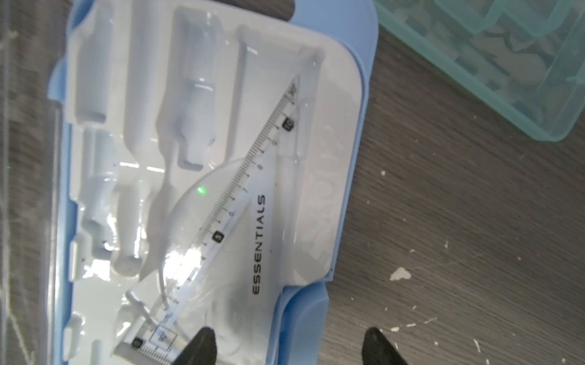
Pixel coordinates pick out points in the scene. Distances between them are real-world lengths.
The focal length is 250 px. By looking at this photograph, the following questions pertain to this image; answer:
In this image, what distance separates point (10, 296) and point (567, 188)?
0.261 metres

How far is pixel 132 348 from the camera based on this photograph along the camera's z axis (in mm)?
97

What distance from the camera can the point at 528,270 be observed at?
129 mm

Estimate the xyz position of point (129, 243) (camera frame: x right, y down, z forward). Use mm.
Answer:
(-59, 21, 92)

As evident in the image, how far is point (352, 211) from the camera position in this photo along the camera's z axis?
116 mm

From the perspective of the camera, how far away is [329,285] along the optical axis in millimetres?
118

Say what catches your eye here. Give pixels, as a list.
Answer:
- clear triangular ruler (246, 201)

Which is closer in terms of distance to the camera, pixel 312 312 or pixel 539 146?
pixel 312 312

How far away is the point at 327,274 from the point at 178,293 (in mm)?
57

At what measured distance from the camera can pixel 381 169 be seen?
11.5 cm

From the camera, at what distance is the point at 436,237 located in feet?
0.398

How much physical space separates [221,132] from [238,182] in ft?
0.056

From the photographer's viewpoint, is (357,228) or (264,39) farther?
(357,228)

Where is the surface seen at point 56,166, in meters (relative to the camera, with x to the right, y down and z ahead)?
(-0.092, -0.006, 0.102)

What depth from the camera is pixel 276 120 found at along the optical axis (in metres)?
0.090

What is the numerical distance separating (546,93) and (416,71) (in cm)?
6.4

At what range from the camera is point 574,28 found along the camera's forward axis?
0.115m
